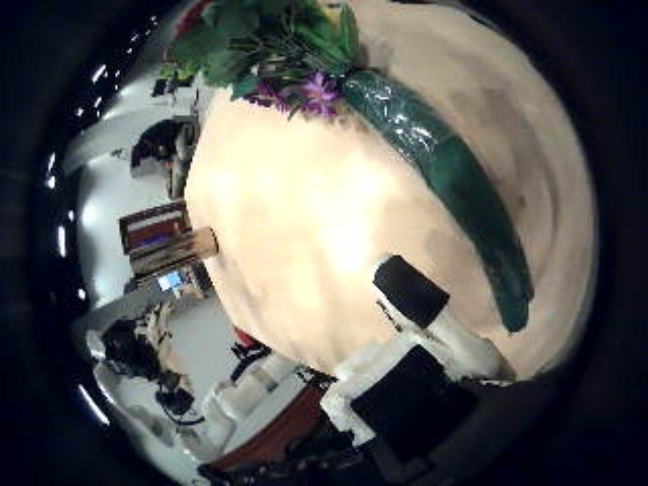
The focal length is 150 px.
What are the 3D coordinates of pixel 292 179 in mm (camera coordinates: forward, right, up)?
(189, -32, 77)

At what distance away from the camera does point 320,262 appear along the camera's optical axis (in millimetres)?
203

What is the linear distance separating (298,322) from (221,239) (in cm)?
32.3

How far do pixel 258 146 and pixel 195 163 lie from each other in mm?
433

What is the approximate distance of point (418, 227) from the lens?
4.83 inches

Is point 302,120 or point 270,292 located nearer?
point 302,120

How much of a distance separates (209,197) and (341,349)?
19.99 inches

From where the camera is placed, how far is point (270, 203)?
0.230m

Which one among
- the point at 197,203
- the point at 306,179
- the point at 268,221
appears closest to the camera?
the point at 306,179

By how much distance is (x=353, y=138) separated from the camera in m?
0.131

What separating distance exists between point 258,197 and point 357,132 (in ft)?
0.598

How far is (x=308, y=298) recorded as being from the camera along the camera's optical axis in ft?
0.799

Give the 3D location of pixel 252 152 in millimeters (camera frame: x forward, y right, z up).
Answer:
(224, -108, 143)

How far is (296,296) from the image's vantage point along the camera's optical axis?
0.860ft

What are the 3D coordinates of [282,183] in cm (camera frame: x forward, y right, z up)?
(20.2, -4.8, 7.6)

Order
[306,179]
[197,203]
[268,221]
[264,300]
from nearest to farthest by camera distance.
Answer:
1. [306,179]
2. [268,221]
3. [264,300]
4. [197,203]

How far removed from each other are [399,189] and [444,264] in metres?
0.080

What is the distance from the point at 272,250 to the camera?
0.860 feet

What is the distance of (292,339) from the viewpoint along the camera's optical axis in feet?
1.119

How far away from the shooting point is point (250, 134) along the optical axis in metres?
0.215

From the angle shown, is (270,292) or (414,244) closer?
(414,244)

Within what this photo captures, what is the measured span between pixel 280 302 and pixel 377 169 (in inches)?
11.65

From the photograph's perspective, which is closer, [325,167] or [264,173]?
[325,167]
